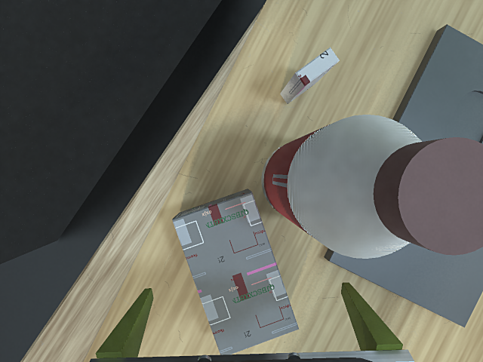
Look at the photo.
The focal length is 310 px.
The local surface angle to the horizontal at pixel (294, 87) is 90 degrees.
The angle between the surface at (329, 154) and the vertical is 27 degrees.
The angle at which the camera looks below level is 86 degrees.
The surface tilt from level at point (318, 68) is 1 degree.
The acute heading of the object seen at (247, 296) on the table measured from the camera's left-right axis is 71 degrees.
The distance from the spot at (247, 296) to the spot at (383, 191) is 0.144 m.
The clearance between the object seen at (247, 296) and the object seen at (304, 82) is 0.071 m.
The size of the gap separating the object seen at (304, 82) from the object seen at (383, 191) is 0.029 m.
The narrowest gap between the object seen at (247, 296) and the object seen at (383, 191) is 0.010 m.
